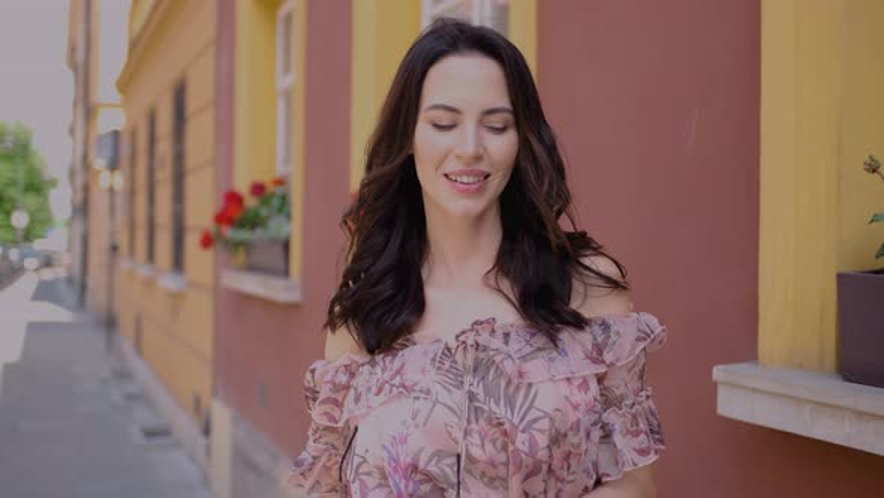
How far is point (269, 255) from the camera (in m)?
6.117
